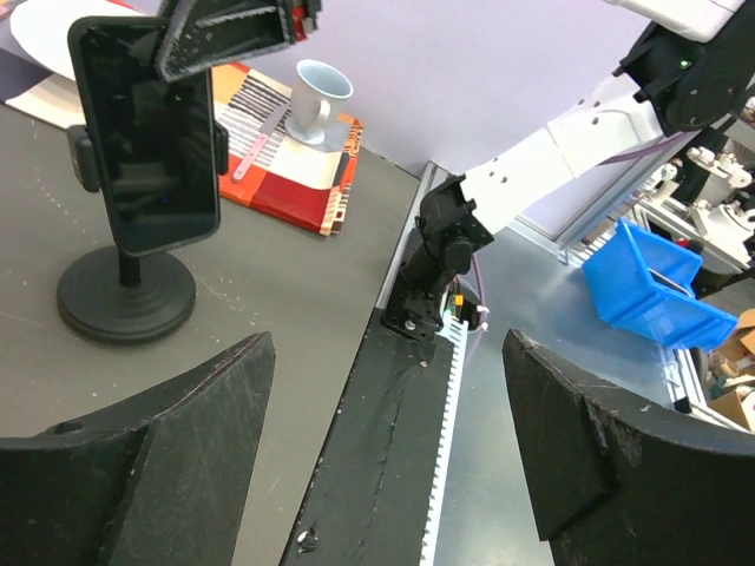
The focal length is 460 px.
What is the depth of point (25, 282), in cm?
39.7
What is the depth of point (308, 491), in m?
0.401
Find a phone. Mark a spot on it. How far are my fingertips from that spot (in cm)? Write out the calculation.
Where the fingertips would meet: pixel (386, 343), depth ≈ 14.9 cm
Phone: pixel (150, 129), depth ≈ 27.6 cm
Ahead = object depth − fingertip depth = 27.6 − 14.9 = 12.7 cm
Right of the fingertips ≈ -14.2 cm
Down from the fingertips ≈ -11.3 cm
Straight-line distance = √(ahead² + right² + down²) = √(12.7² + (-14.2)² + (-11.3)²) = 22.1 cm
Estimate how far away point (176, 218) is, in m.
0.325
